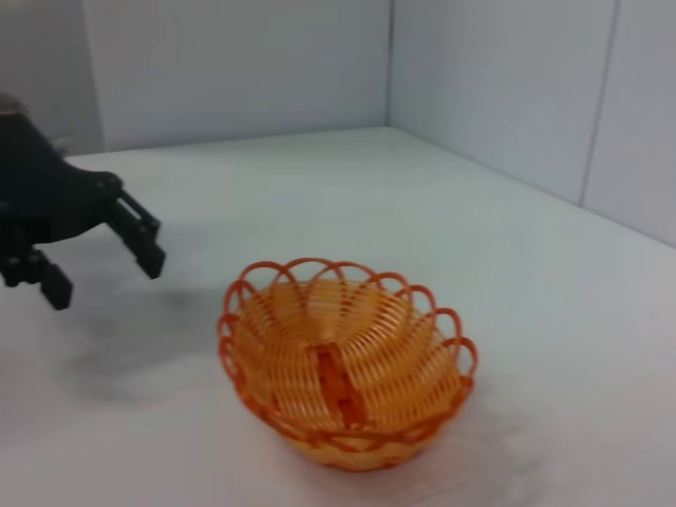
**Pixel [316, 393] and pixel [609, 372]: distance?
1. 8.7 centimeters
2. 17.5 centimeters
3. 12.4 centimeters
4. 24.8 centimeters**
2

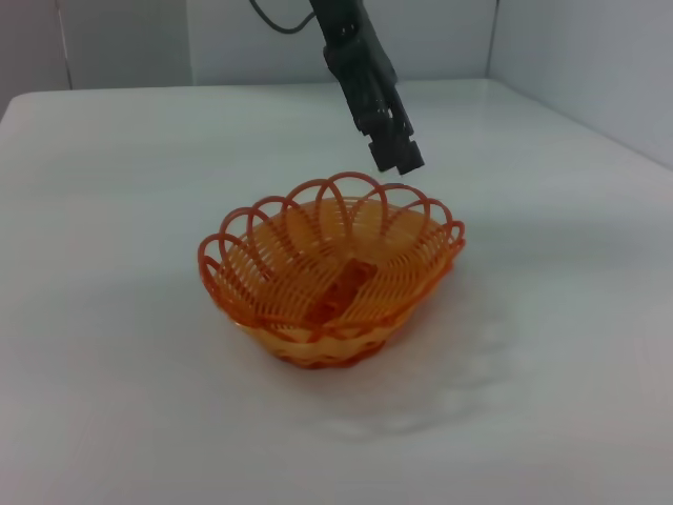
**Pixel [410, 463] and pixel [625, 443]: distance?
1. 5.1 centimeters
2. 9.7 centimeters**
2

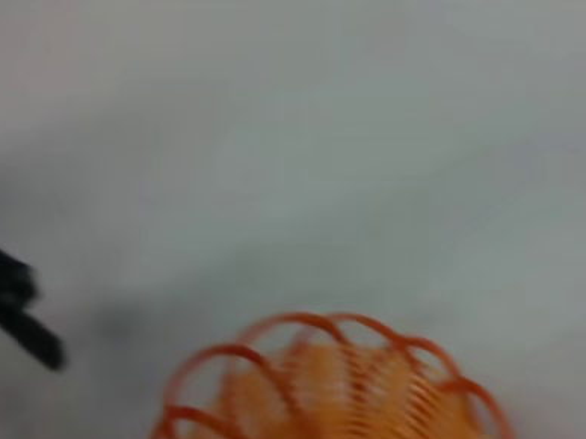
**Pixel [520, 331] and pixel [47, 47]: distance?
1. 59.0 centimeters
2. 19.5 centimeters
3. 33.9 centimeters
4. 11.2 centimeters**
3

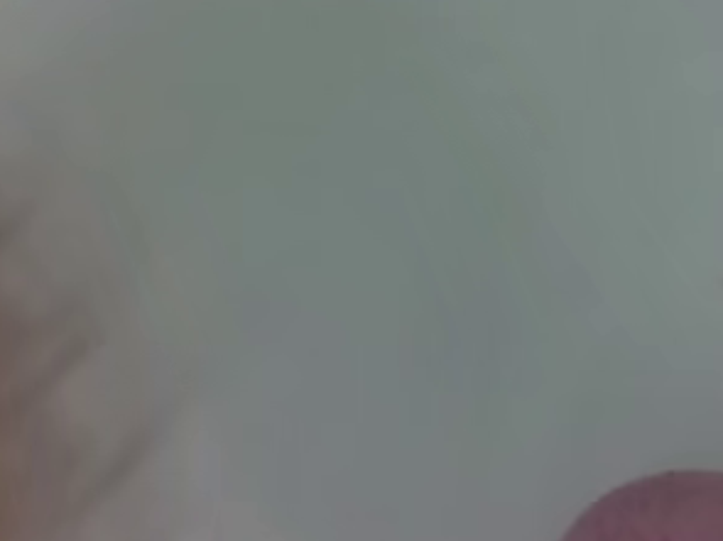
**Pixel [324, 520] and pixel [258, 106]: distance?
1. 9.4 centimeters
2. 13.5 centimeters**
1

